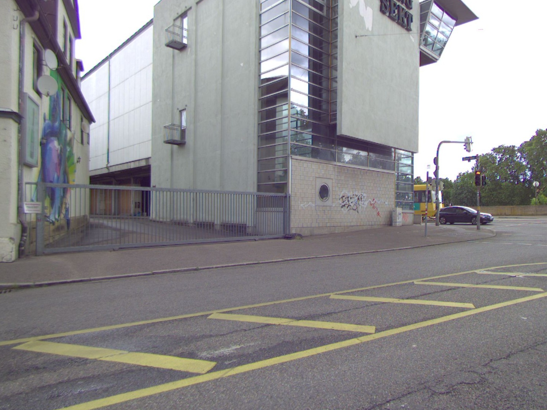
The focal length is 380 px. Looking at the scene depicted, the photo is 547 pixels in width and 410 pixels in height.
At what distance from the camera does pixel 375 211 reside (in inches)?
888

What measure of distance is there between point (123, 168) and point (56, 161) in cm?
2453

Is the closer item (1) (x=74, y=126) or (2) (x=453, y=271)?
(2) (x=453, y=271)

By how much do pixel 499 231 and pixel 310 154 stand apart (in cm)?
1022

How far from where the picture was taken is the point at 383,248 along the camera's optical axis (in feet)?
43.6

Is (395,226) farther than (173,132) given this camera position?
No

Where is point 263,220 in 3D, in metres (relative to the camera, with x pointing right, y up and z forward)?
(-0.51, -0.76, 18.72)

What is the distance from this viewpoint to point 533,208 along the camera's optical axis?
42.2 metres

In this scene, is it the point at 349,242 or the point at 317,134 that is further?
the point at 317,134

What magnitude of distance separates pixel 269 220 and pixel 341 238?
406 cm

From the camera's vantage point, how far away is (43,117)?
13.4 meters

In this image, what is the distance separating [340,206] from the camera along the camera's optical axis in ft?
66.4

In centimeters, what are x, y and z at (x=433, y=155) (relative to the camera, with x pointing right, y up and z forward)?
(1122, 334, 2575)

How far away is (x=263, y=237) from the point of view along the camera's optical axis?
15.9m

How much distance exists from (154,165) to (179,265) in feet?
64.1

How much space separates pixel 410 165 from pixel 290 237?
1337 cm

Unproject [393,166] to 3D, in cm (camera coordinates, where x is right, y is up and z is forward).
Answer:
(778, 242, 2394)

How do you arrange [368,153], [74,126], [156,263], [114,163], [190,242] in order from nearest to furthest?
1. [156,263]
2. [190,242]
3. [74,126]
4. [368,153]
5. [114,163]

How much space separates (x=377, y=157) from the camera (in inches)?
885

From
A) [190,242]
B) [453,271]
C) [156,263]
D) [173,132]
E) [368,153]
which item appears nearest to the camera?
[453,271]

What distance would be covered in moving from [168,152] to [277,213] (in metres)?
11.5

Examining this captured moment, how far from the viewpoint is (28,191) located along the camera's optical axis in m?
11.7

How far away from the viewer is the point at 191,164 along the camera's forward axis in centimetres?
2362
